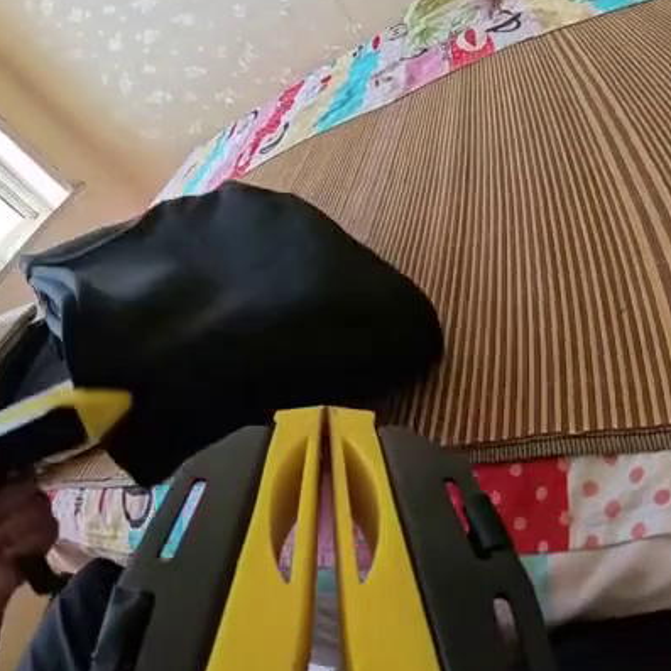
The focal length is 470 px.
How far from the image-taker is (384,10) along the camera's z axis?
1.738m

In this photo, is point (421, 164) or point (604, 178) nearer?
point (604, 178)

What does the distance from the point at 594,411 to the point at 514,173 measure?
1.199 ft

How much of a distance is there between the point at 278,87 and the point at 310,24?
34.8cm

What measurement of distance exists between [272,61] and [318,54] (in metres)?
0.217

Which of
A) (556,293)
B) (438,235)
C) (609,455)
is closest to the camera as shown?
(609,455)

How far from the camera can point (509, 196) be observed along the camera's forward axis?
1.769 ft

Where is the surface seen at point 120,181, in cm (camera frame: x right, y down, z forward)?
(-126.6, -96.8, 264.9)

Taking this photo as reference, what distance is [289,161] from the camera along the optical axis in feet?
3.847

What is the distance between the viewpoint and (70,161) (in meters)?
2.478

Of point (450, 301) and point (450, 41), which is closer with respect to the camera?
point (450, 301)

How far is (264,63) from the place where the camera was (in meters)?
2.030

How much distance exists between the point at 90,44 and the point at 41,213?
3.217 feet

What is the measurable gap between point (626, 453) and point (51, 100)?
10.326 feet

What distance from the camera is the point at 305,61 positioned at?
1.987 m

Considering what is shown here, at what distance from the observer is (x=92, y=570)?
67.5cm

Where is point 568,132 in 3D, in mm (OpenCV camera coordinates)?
(299, -275, 560)

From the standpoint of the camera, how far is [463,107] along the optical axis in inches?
31.37

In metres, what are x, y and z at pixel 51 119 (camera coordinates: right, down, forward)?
(-1.633, -1.355, 2.410)

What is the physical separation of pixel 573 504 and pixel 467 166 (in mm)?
502

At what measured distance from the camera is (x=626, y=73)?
1.905 ft

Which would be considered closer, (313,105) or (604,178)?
(604,178)

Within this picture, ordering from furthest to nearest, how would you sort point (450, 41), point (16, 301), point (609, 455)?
point (16, 301), point (450, 41), point (609, 455)
